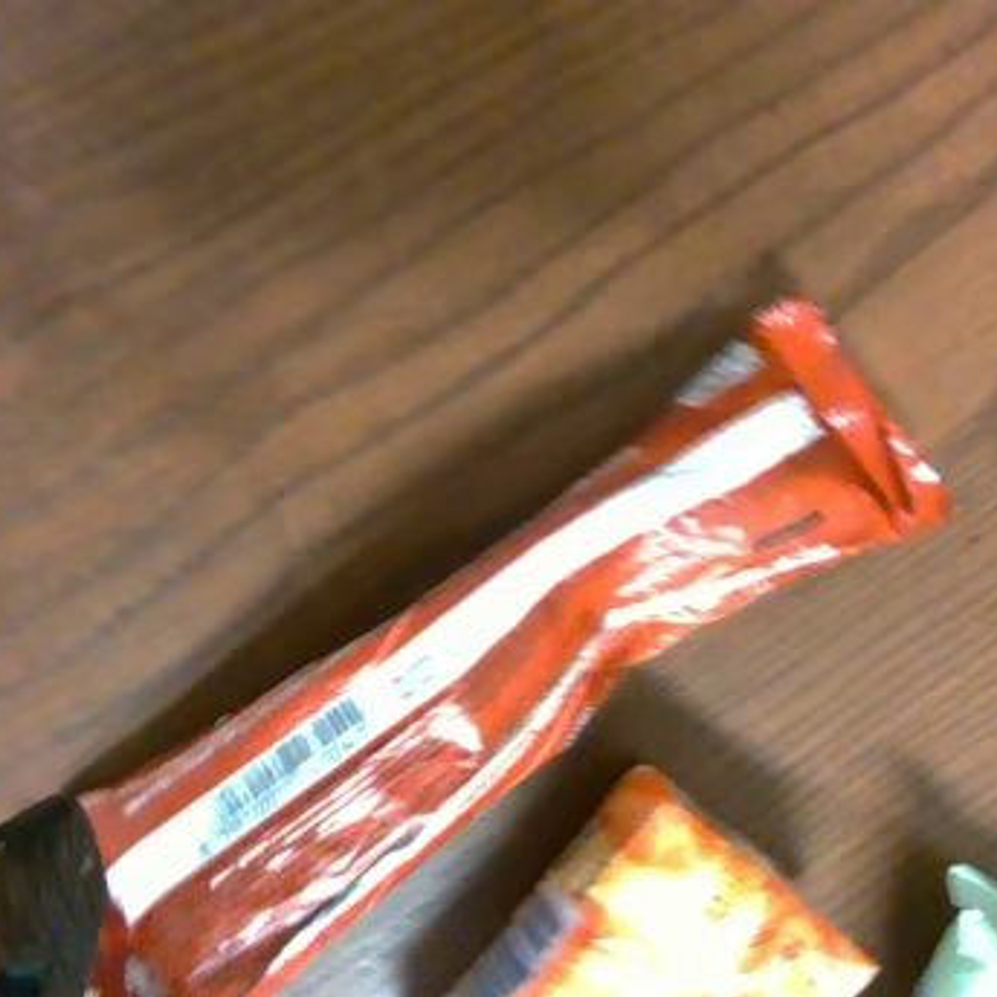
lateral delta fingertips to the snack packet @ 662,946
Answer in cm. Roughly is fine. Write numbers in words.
Right: two centimetres
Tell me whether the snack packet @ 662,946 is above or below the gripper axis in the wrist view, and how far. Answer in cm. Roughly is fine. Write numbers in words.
Down: seven centimetres
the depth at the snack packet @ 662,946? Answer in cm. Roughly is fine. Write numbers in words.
Sixteen centimetres
